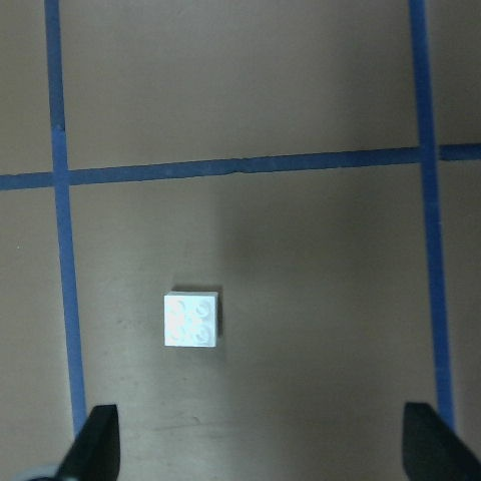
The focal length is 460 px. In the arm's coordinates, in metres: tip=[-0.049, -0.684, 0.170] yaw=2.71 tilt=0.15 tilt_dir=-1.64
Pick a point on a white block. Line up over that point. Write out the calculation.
White block: pixel (189, 311)
Where the gripper would land: (260, 334)
Error right in the picture ~ -0.043 m
Error up in the picture ~ 0.020 m
Picture right, in the arm's axes = (cos(yaw), sin(yaw)) = (cos(2.71), sin(2.71)) = (-0.908, 0.418)
Picture up, in the arm's axes = (-sin(yaw), cos(yaw)) = (-0.418, -0.908)
Move = error right * picture right + error up * picture up = -0.043 * (-0.908, 0.418) + 0.020 * (-0.418, -0.908) = (0.031, -0.036) m
New position = tip + move = (-0.049, -0.684) + (0.031, -0.036) = (-0.018, -0.720) m
Distance to move = sqrt(0.031**2 + (-0.036)**2) = 0.048 m
Lined up already (within 0.02 m)? 0.048 >= 0.02, so no
